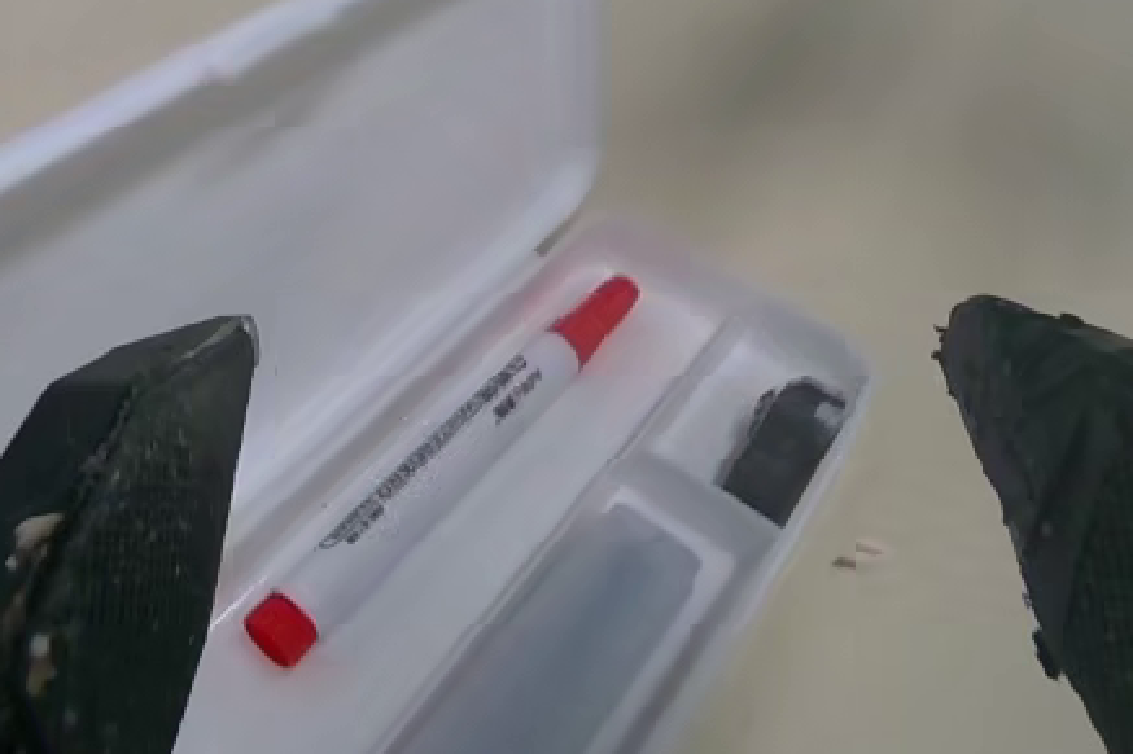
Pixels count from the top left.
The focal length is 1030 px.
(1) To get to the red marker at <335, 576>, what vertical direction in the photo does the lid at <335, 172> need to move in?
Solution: down
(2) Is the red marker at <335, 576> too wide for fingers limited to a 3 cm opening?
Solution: no
